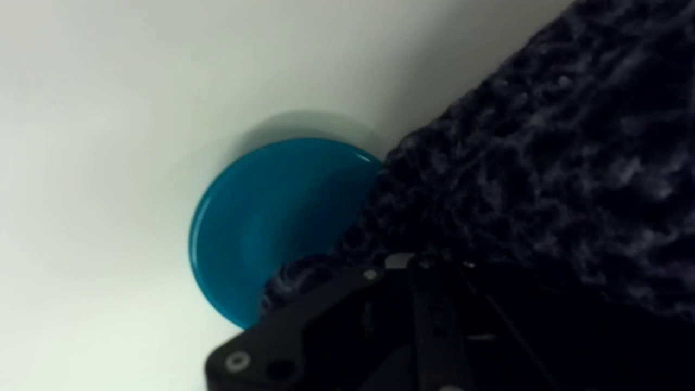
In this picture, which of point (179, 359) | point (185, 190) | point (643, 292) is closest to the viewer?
point (643, 292)

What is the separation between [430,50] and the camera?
163mm

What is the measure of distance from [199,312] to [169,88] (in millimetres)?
117

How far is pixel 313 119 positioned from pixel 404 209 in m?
0.059

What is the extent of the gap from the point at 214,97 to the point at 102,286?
0.122 meters

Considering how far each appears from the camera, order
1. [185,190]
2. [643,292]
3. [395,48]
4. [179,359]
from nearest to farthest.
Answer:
[643,292] → [395,48] → [185,190] → [179,359]

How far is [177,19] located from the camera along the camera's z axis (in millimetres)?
167

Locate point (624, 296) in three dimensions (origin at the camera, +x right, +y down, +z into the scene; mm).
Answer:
(66, 24, 95)

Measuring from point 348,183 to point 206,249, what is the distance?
0.074 meters

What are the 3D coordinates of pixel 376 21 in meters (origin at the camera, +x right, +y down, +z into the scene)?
(0.011, -0.070, 0.160)

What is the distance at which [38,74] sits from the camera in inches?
7.02

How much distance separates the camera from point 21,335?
0.227m

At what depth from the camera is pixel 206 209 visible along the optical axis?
0.181 m

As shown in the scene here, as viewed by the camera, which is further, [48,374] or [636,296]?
[48,374]

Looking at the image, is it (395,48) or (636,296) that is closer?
(636,296)

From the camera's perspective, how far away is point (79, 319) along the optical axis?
220 millimetres

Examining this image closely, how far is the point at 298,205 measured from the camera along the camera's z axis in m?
0.185

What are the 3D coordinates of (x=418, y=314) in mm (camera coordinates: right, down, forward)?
(17, 28, 95)

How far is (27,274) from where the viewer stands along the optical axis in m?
0.213

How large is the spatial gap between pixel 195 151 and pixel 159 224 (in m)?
0.044

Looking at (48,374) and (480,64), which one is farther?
(48,374)

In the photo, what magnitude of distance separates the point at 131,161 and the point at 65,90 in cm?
4.1

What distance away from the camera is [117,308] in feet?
0.707
